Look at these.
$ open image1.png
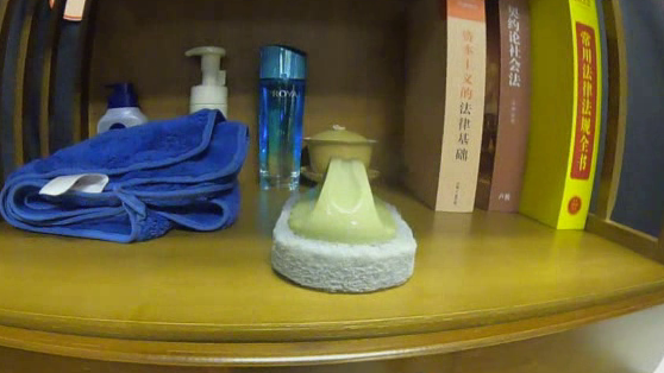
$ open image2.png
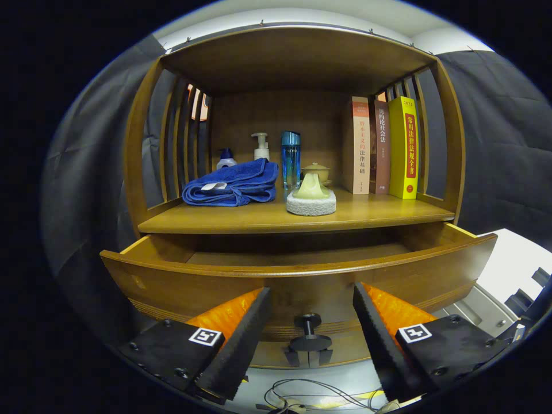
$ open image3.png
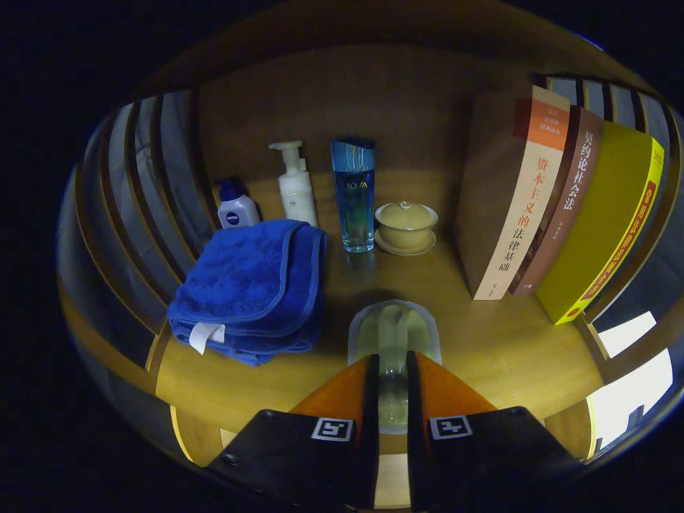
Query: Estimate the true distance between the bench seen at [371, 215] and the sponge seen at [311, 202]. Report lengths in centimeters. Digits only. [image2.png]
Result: 9.1
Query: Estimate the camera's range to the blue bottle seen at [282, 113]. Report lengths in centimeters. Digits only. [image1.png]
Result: 43.1
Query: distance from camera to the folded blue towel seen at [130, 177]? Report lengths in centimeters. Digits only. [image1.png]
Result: 24.4
